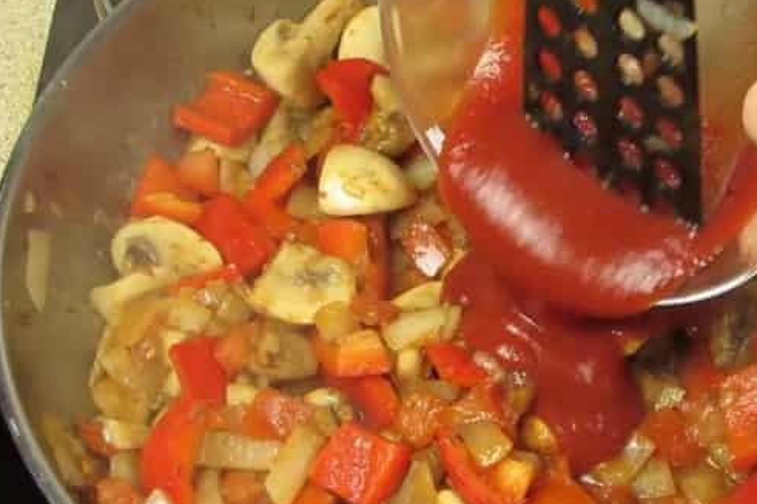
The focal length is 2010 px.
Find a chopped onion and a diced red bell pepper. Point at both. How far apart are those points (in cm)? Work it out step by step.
Chopped onion: at (292, 466), depth ≈ 49.9 cm
Diced red bell pepper: at (174, 456), depth ≈ 50.1 cm
Gap across the image ≈ 3.0 cm
Depth gap = 50.1 − 49.9 = 0.2 cm
Total distance = √(gap across the image² + depth gap²) = √(3.0² + 0.2²) = 3.0 cm
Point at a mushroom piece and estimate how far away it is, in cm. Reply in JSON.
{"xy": [304, 47], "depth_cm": 55.9}
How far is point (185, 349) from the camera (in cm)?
51.9
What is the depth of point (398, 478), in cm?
50.4
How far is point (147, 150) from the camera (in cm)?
56.1
